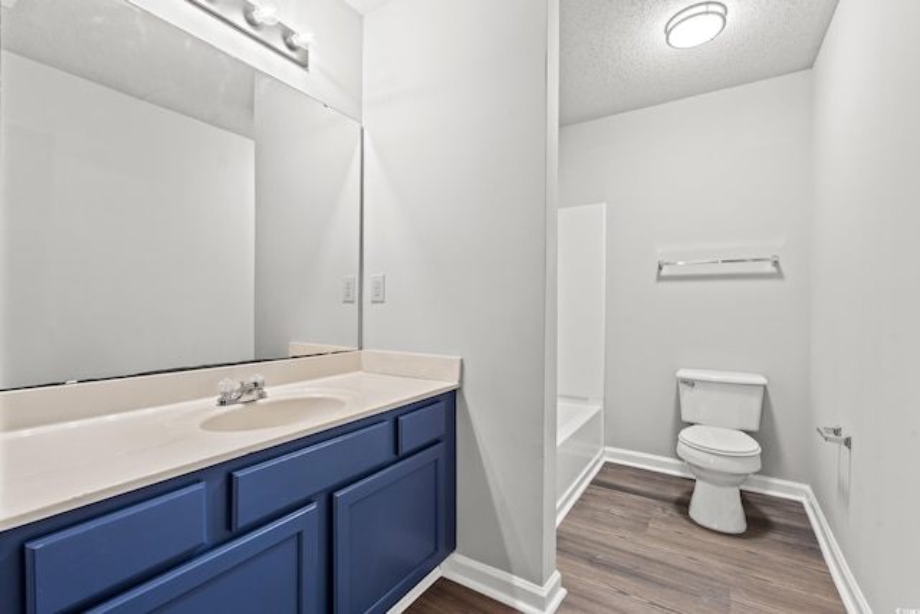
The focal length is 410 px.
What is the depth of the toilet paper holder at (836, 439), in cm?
166.8
